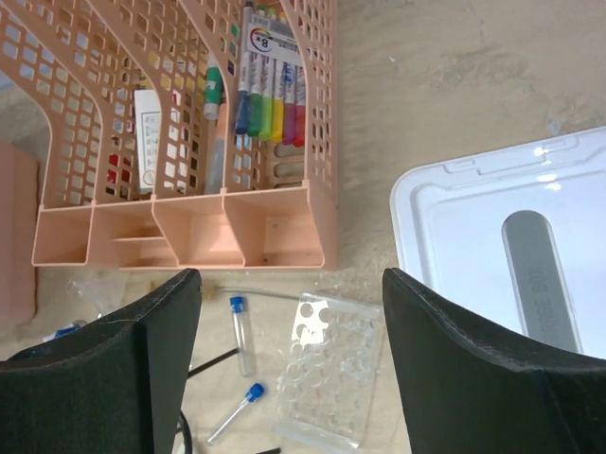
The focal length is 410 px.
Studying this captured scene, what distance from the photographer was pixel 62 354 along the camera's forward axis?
72mm

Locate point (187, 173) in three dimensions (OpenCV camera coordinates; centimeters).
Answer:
(-12.8, -5.9, 45.3)

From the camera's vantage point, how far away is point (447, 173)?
380 mm

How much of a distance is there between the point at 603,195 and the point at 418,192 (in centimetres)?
14.4

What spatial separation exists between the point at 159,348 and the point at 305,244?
328mm

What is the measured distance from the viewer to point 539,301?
330 millimetres

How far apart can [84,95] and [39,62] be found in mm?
65

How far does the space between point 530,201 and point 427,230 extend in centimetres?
8.7

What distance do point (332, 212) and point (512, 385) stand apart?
0.35m

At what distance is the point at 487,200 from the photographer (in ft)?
1.19

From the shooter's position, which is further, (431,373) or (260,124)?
(260,124)

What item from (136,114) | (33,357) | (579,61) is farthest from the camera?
(136,114)

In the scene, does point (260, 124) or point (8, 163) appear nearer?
point (260, 124)

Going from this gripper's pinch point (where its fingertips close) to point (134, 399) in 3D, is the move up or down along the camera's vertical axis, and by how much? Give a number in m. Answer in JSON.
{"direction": "down", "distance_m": 0.020}

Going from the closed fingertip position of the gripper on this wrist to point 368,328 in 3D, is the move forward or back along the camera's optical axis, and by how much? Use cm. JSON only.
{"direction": "forward", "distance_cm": 24.0}

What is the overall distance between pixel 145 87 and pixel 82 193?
0.504 feet

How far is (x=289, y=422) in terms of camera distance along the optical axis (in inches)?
15.71

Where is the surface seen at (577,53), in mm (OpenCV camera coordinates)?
(248, -157, 375)

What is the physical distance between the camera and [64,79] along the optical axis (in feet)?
1.76

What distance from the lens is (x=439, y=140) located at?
15.85 inches

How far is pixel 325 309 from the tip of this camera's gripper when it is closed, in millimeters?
268

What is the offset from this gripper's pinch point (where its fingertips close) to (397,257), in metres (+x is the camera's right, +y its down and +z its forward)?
(0.094, 0.012, 0.245)

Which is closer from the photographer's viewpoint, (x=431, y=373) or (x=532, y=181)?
(x=431, y=373)

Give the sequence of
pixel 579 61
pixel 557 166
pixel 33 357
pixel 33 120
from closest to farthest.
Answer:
pixel 33 357 < pixel 557 166 < pixel 579 61 < pixel 33 120

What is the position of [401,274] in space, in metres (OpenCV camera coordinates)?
(0.032, 0.016, 0.134)

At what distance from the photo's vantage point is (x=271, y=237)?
44.3cm

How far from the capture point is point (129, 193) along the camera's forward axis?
479 mm
